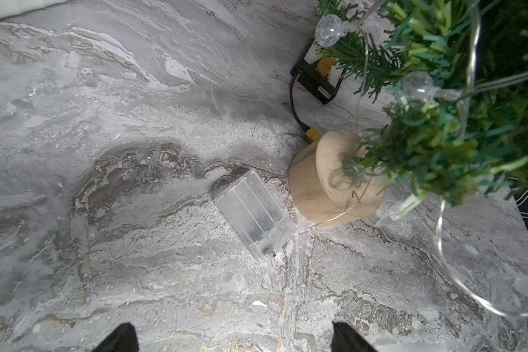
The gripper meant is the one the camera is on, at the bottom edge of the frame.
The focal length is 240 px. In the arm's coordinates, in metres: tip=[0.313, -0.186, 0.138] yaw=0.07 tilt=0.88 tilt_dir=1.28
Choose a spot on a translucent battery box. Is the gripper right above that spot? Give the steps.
Translucent battery box: pixel (258, 219)
Where the gripper would land: (178, 315)
Offset right in the image ≈ 0.068 m
Offset up in the image ≈ 0.079 m
Image right, in the arm's axes = (cos(yaw), sin(yaw)) = (cos(0.07), sin(0.07)) = (0.998, 0.070)
Image up, in the arm's axes = (-sin(yaw), cos(yaw)) = (-0.070, 0.998)
Move = offset right * image right + offset up * image up = 0.068 * (0.998, 0.070) + 0.079 * (-0.070, 0.998) = (0.062, 0.084) m
Target = tip + move = (0.313, -0.186) + (0.062, 0.084) = (0.375, -0.102) m
Distance to move = sqrt(0.062^2 + 0.084^2) = 0.104 m
Lined up (within 0.02 m)? 0.104 >= 0.02, so no
